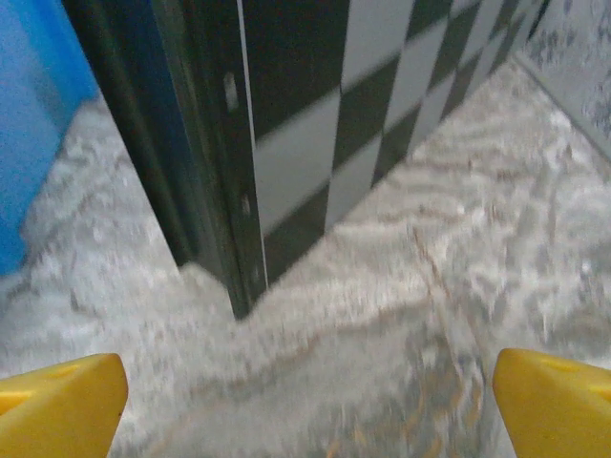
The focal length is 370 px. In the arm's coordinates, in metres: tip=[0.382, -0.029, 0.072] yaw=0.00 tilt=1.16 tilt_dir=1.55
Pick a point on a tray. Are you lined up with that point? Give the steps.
Tray: pixel (33, 115)
Going straight down, the gripper lands at: (306, 424)
Offset right in the image ≈ -0.141 m
Offset up in the image ≈ 0.138 m
Image right, in the arm's axes = (cos(yaw), sin(yaw)) = (cos(0.00), sin(0.00)) = (1.000, 0.000)
Image up, in the arm's axes = (-sin(yaw), cos(yaw)) = (0.000, 1.000)
Move = offset right × image right + offset up × image up = -0.141 × (1.000, 0.000) + 0.138 × (0.000, 1.000) = (-0.141, 0.138) m
New position = tip + move = (0.382, -0.029) + (-0.141, 0.138) = (0.241, 0.109) m
Length of the move = √((-0.141)² + 0.138²) = 0.197 m
Lined up (within 0.02 m)? 0.197 ≥ 0.02, so no
